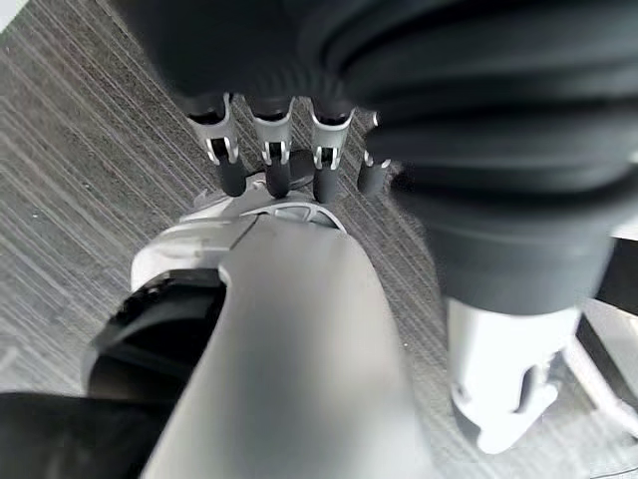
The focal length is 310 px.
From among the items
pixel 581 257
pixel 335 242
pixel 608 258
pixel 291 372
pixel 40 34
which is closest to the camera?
pixel 581 257

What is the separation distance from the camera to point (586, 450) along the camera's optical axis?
85.0 centimetres

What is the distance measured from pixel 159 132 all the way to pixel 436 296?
0.657m

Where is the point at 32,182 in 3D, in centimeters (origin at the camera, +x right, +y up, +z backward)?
(-56.7, 14.9, -60.4)

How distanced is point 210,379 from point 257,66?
9.6cm

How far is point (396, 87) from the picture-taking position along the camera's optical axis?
65mm

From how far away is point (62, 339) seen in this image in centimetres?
69.7

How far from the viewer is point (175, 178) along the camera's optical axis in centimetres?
61.2

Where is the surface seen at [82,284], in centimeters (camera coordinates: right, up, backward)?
(-51.4, -5.6, -66.5)

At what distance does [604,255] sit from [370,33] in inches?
3.16

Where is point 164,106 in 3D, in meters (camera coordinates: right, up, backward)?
(-0.295, 0.282, -0.578)

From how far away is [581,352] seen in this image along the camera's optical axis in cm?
73.9

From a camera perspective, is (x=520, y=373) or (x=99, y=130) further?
(x=99, y=130)

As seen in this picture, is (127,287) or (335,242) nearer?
(335,242)

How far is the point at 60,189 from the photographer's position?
61.0 cm

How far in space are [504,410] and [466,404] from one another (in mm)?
16

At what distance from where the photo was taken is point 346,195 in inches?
24.91

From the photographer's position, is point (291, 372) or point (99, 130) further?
point (99, 130)

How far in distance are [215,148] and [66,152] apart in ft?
2.009

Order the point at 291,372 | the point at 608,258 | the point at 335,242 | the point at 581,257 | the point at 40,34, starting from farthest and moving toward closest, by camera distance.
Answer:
the point at 40,34
the point at 608,258
the point at 335,242
the point at 291,372
the point at 581,257

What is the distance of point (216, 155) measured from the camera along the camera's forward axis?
0.605 feet

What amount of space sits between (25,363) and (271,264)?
89.4cm

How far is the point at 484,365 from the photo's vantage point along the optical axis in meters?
0.117
